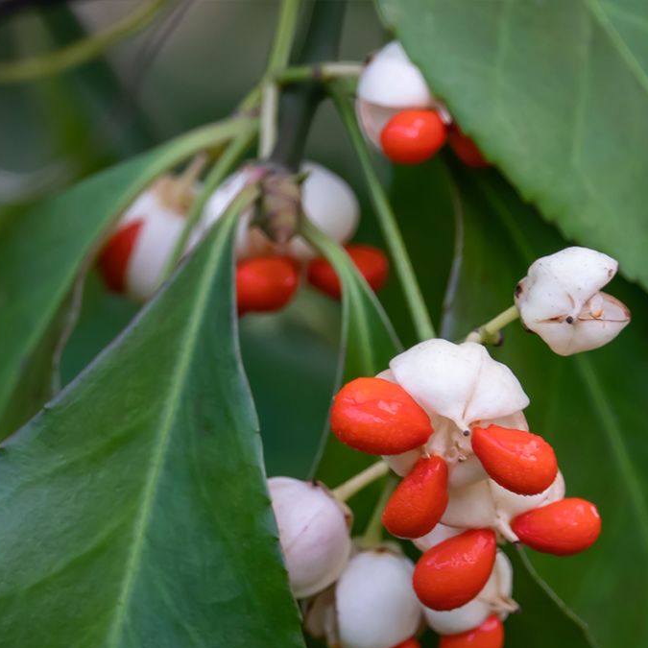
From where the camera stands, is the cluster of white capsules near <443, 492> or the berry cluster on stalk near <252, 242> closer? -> cluster of white capsules
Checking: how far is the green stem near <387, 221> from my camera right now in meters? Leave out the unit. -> 0.167
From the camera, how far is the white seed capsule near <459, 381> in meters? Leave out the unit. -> 0.132
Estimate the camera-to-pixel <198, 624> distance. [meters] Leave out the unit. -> 0.145
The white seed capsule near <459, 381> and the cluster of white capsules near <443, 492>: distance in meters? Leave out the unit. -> 0.008
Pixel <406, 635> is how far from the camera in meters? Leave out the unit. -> 0.150
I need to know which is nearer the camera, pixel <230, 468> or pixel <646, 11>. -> pixel <230, 468>
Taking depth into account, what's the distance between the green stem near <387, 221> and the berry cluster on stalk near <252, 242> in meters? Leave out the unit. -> 0.012
